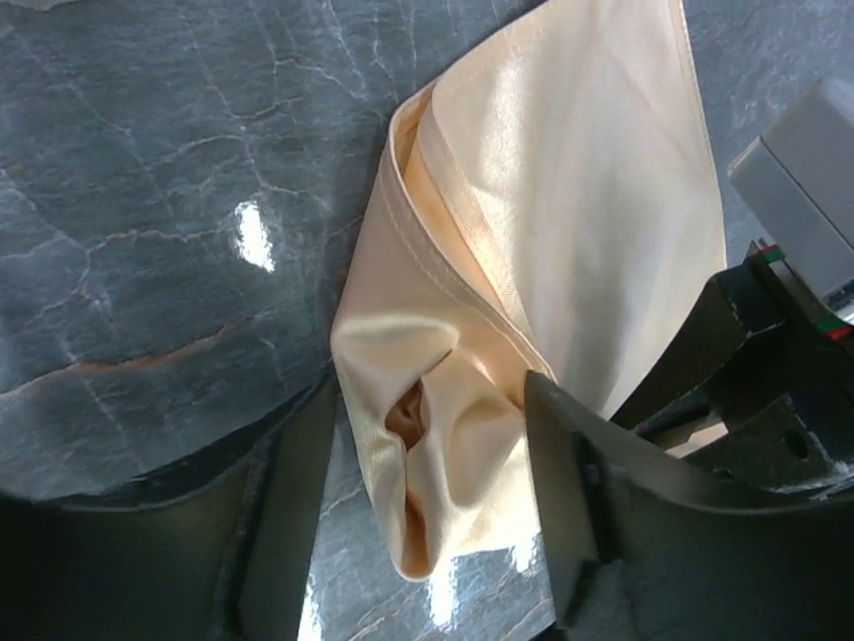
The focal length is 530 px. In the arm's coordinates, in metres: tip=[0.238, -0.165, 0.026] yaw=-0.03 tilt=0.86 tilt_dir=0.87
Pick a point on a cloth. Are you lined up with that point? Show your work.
Cloth: at (541, 234)
Spot straight below the gripper: (425, 386)
Error right in the picture ~ 0.064 m
Error up in the picture ~ 0.039 m
Picture right, in the arm's axes = (cos(yaw), sin(yaw)) = (cos(-0.03), sin(-0.03)) = (1.000, -0.030)
Picture up, in the arm's axes = (-sin(yaw), cos(yaw)) = (0.030, 1.000)
Move = error right * picture right + error up * picture up = 0.064 * (1.000, -0.030) + 0.039 * (0.030, 1.000) = (0.065, 0.037) m
Target = tip + move = (0.238, -0.165) + (0.065, 0.037) = (0.303, -0.128) m
Length of the move = sqrt(0.065**2 + 0.037**2) = 0.075 m
Lined up (within 0.02 m)? 0.075 >= 0.02, so no
